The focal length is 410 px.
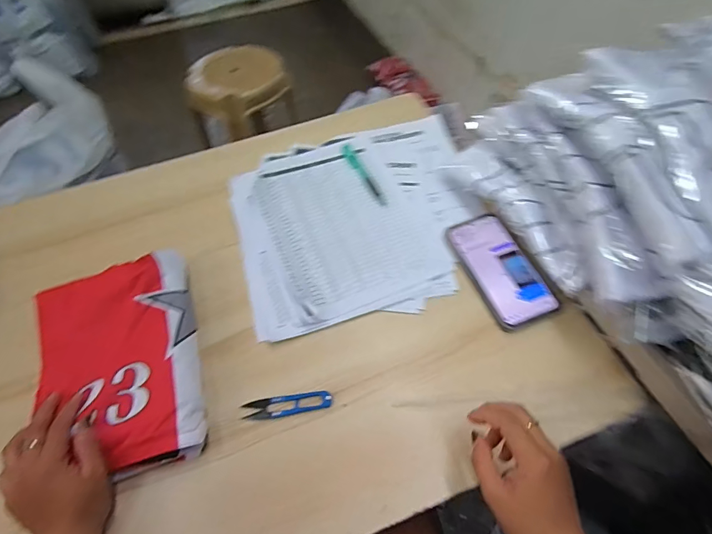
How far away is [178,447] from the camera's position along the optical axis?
0.41 meters

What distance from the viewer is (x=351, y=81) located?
6.971ft

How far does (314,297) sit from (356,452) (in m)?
0.19

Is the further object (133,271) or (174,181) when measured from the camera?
(174,181)

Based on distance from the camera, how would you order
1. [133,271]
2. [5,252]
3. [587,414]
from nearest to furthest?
[587,414]
[133,271]
[5,252]

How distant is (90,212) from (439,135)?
1.843 ft

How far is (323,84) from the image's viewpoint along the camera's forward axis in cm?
206.5

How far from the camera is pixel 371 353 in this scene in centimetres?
49.6

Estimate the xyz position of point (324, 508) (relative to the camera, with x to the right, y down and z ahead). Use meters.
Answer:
(-0.033, 0.247, 0.411)

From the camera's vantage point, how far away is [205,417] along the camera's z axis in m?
0.45

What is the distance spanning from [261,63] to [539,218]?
1.17m

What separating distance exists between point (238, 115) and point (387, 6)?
4.344 feet

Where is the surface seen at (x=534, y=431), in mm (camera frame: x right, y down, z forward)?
(153, 141, 352)

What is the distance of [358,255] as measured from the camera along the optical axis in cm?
56.6

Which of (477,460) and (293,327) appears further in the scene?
(293,327)

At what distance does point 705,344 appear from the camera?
0.37m

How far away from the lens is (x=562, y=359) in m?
0.47

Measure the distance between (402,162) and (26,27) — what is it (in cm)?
240.6

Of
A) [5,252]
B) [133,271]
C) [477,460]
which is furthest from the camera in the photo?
[5,252]

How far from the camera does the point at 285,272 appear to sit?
546 millimetres

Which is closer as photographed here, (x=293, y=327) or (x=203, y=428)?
(x=203, y=428)

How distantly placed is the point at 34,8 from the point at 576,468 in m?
2.79

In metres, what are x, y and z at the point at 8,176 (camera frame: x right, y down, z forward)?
(-1.181, -0.305, 1.396)
